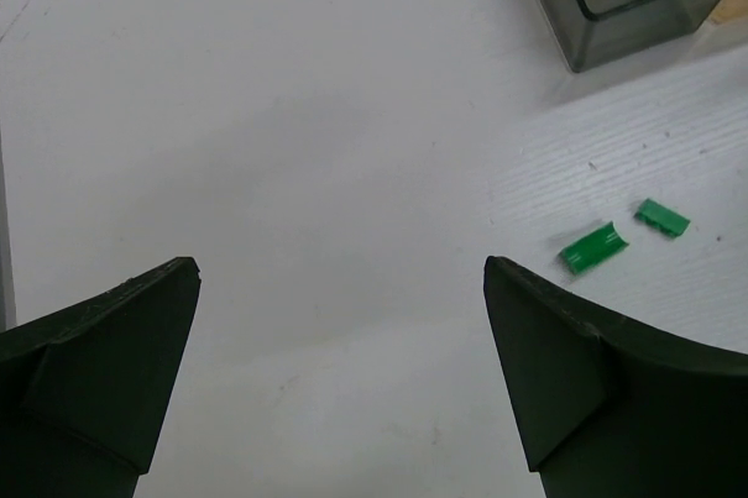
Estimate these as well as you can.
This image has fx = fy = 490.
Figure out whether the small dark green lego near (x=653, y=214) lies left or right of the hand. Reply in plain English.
Relative to my fingers, the small dark green lego near (x=653, y=214) is on my right.
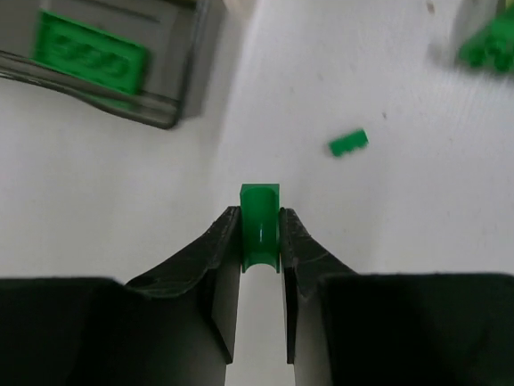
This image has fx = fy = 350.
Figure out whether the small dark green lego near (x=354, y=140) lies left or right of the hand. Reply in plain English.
Relative to my fingers, the small dark green lego near (x=354, y=140) is on my right.
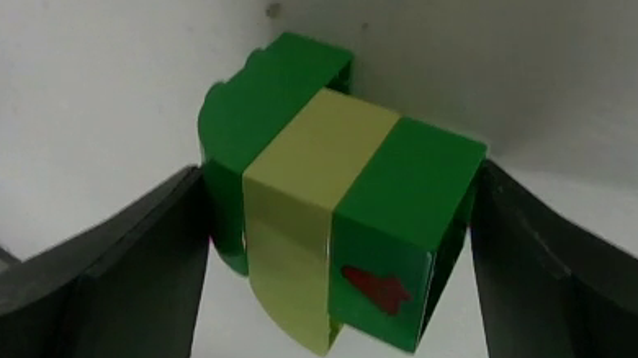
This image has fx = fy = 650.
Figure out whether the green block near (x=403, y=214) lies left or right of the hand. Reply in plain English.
Relative to my fingers, the green block near (x=403, y=214) is on my right.
